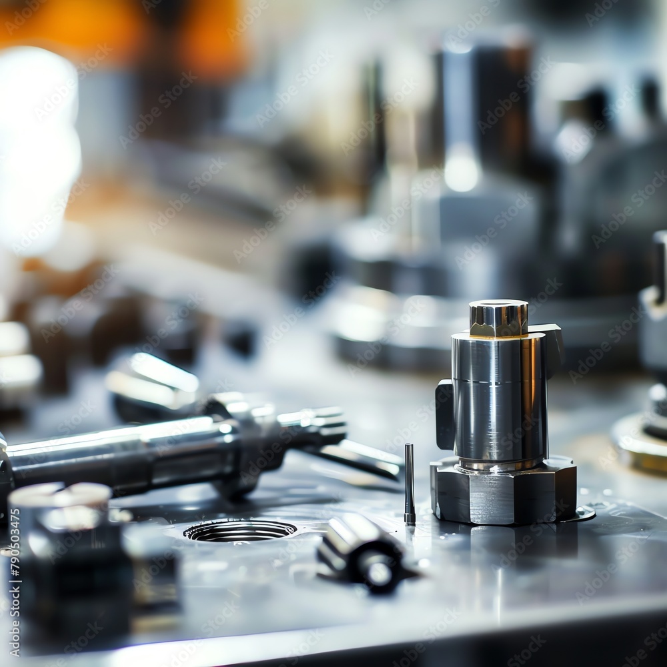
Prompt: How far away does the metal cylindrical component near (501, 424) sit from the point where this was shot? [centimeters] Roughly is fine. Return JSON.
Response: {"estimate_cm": 45}

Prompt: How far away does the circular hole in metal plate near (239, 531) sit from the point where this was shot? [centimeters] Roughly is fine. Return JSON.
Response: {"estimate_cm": 47}

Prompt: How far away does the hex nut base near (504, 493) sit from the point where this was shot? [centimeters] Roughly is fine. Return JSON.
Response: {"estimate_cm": 46}

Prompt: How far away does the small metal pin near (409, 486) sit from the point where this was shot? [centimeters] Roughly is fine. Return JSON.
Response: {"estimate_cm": 47}

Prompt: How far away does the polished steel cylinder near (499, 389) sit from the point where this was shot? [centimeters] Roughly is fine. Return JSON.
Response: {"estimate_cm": 45}

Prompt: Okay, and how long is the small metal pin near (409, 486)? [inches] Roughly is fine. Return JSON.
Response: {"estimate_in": 1}

